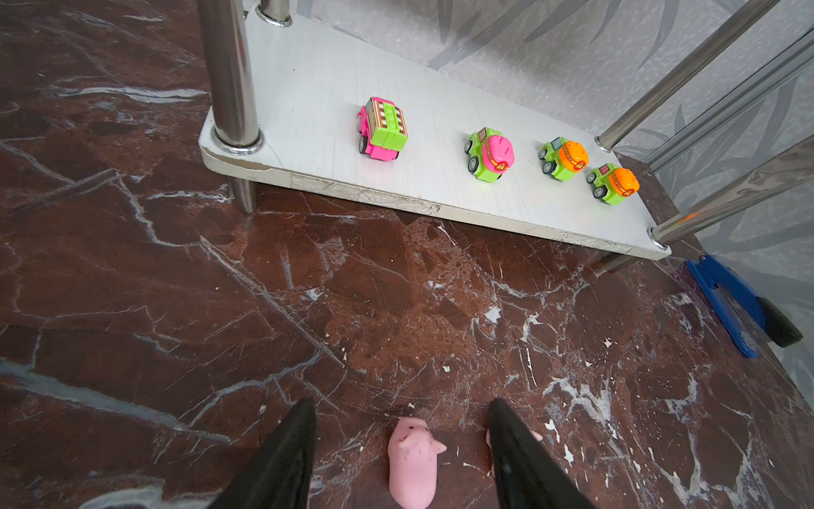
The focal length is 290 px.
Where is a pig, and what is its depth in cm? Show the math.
Location: (411, 467)
Opposite edges: (389, 457), (437, 469)
Apparent size = √((437 − 389)² + (469 − 457)²) = 49 px
True size ≈ 3.1 cm
Distance from the camera = focal length × true size ÷ apparent size = 290 × 3.1 ÷ 49 = 18.3 cm
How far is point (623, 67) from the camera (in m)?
0.520
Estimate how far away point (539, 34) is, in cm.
46.1
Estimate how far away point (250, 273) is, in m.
0.217
